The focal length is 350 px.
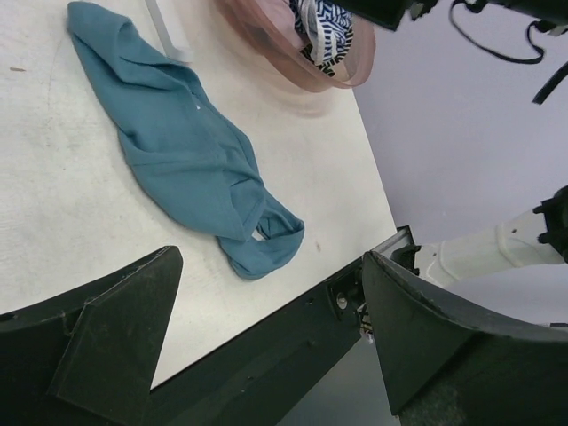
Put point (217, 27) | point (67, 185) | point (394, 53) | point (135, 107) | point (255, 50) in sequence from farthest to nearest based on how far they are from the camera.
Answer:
point (394, 53) > point (255, 50) > point (217, 27) > point (135, 107) > point (67, 185)

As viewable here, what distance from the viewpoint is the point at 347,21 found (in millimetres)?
683

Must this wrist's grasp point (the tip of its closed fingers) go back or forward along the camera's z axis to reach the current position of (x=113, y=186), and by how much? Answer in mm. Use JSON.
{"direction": "forward", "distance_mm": 230}

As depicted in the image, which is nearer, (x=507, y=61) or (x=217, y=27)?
(x=217, y=27)

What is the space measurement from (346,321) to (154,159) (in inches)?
17.33

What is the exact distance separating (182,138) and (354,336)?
0.468 meters

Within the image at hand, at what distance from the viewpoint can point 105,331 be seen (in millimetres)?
89

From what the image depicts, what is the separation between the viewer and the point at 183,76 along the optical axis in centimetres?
45.4

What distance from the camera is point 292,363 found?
51.8 centimetres

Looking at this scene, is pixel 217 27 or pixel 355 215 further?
pixel 355 215

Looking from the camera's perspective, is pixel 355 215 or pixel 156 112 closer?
pixel 156 112

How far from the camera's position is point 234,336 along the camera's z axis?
455 mm

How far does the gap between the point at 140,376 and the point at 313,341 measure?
0.486 m

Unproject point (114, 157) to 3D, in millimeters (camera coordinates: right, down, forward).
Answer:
(-187, -66, 388)

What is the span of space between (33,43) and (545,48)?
834 millimetres

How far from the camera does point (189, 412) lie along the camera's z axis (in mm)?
387

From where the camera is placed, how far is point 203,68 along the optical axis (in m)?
0.515

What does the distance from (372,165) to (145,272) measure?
79.8 centimetres

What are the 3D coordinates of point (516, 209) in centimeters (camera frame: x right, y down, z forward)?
(50.6, -1.7, 74.4)

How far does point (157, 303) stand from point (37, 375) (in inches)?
2.30

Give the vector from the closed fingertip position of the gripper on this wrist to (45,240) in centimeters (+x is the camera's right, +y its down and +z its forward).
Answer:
(-21.6, 0.4, 17.3)

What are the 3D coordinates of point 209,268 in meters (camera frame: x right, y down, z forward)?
(-0.093, 0.066, 0.449)

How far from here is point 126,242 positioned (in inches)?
14.86

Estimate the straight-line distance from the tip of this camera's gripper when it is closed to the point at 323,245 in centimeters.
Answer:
49.4

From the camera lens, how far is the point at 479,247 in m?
0.495

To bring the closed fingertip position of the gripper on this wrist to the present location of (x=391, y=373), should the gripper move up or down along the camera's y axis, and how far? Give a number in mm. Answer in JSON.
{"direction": "down", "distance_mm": 32}

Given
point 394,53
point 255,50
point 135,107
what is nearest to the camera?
point 135,107
